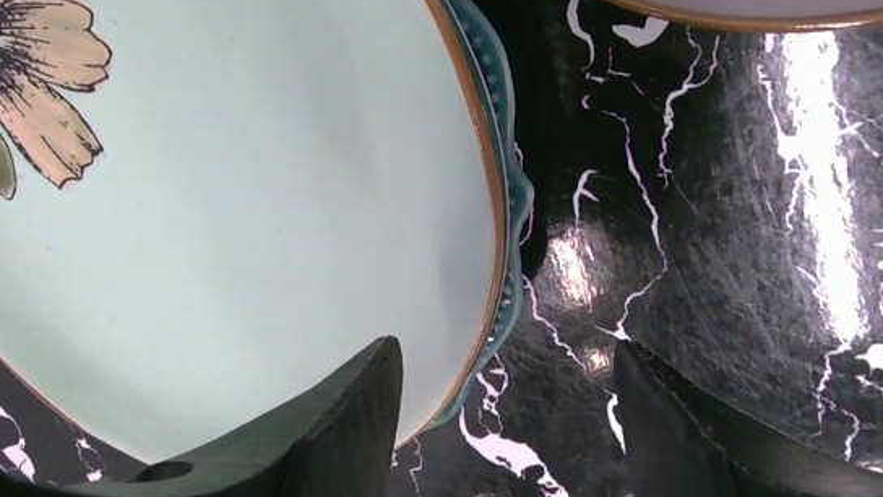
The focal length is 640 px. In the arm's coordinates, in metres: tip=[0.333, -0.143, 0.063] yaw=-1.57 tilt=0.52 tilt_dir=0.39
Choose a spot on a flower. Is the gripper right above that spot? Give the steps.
Flower: pixel (52, 51)
Spot straight below the gripper: (552, 269)
Gap right in the image ≈ -0.143 m
Gap up in the image ≈ 0.063 m
Image right, in the arm's axes = (cos(yaw), sin(yaw)) = (cos(-1.57), sin(-1.57)) = (0.001, -1.000)
Image up, in the arm's axes = (-sin(yaw), cos(yaw)) = (1.000, 0.001)
Move = gap right × image right + gap up × image up = -0.143 × (0.001, -1.000) + 0.063 × (1.000, 0.001) = (0.063, 0.143) m
New position = tip + move = (0.333, -0.143) + (0.063, 0.143) = (0.396, 0.000) m
Distance to move = √(0.063² + 0.143²) = 0.156 m
Lined up (within 0.02 m)? 0.156 ≥ 0.02, so no
